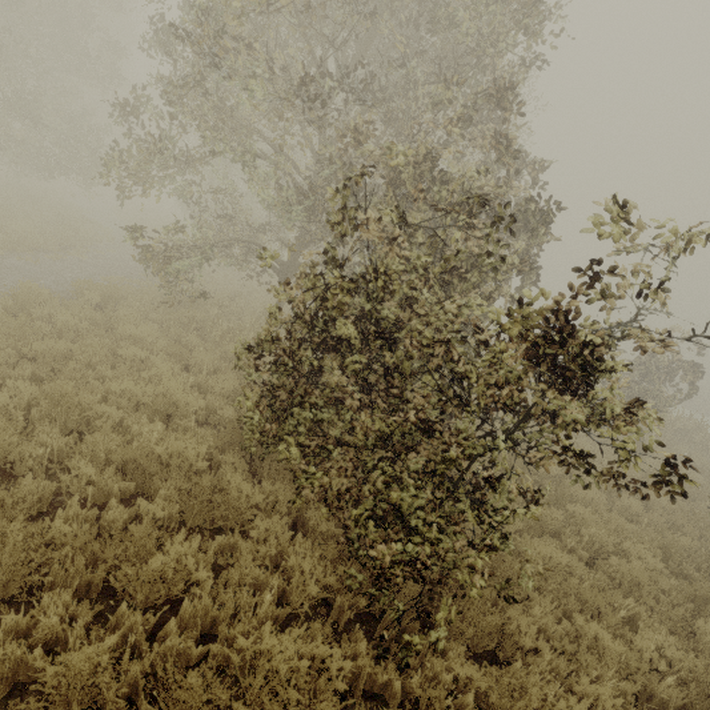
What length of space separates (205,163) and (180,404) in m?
8.12

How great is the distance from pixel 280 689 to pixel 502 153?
730 cm

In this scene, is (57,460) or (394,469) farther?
(57,460)

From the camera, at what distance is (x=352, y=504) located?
477 centimetres

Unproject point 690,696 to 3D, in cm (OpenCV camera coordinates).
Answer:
(372, 381, 471)

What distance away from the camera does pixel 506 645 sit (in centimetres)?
476

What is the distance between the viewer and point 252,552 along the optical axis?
4.70 metres

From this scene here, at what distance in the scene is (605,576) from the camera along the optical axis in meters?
6.74

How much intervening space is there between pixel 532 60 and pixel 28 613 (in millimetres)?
10478

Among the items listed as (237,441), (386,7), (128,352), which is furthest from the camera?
(386,7)

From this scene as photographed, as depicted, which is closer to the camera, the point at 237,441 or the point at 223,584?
the point at 223,584

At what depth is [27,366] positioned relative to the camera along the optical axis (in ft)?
21.5

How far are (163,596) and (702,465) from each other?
63.5 ft

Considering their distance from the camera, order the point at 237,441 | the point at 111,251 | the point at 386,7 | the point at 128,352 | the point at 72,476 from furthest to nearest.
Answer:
1. the point at 111,251
2. the point at 386,7
3. the point at 128,352
4. the point at 237,441
5. the point at 72,476

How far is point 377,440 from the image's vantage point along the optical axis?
14.0 ft

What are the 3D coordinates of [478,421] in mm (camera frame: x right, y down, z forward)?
(3466, 1928, 12110)

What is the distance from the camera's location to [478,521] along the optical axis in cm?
400

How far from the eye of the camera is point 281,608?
4354 mm

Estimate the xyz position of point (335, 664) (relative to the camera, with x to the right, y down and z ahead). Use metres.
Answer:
(-0.17, 2.63, 3.46)

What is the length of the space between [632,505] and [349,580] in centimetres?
847

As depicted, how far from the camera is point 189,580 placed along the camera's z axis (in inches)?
167

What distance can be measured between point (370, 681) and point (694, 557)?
26.1ft

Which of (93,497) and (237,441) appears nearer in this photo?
(93,497)
